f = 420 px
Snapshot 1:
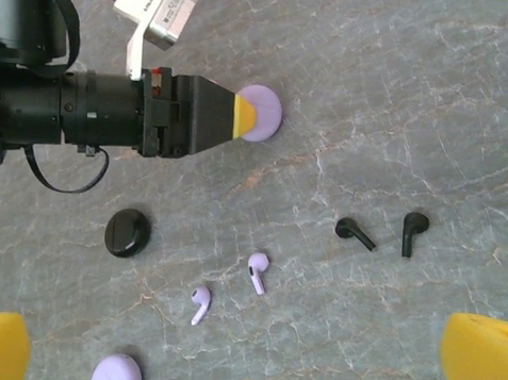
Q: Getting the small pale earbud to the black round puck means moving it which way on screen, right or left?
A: left
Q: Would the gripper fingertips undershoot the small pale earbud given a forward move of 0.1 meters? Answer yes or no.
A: Yes
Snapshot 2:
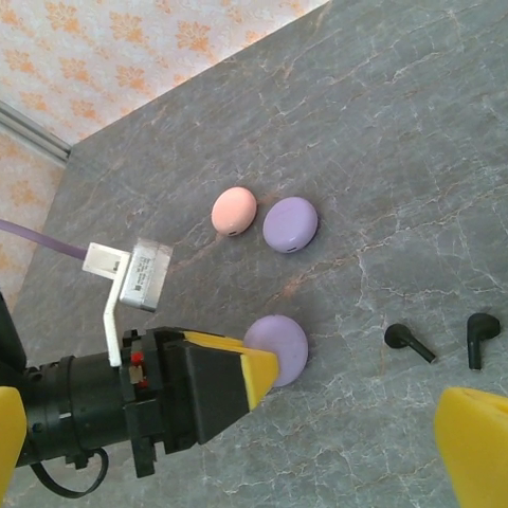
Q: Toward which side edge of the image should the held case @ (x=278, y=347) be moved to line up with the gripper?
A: left
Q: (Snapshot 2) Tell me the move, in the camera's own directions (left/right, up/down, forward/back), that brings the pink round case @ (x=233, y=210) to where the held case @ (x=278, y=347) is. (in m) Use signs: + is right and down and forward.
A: (0.030, 0.107, -0.108)
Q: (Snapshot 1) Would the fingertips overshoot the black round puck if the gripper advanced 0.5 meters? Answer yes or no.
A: Yes
